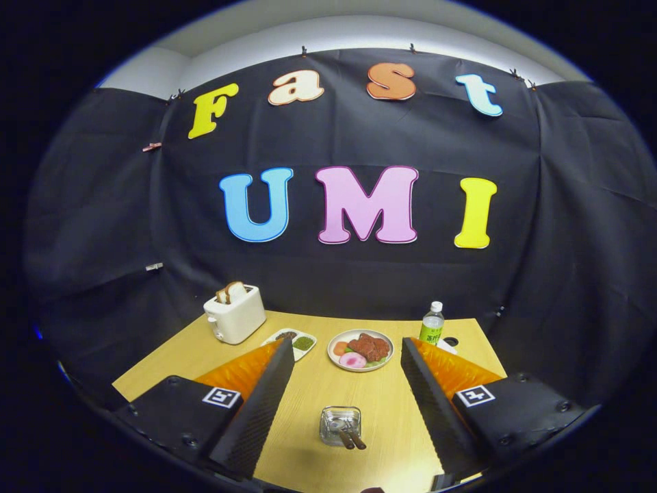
> Could you estimate how far the white toaster at (235, 315) is from the camera?
673mm.
> From the camera, how far is the spot at (457, 402)?
56mm.
> closest to cam between the wooden table at (379, 410) and the round plate at (346, 338)?
The wooden table.
